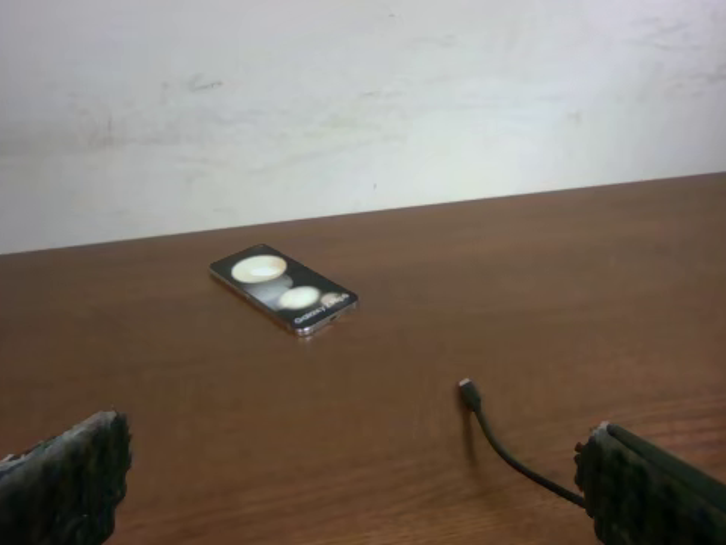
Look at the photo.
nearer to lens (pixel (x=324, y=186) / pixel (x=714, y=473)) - pixel (x=714, y=473)
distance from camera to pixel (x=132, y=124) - 54.0 cm
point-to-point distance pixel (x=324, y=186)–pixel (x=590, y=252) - 31.5 cm
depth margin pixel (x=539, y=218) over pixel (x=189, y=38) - 8.3 cm
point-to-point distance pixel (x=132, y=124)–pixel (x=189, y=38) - 11.3 cm
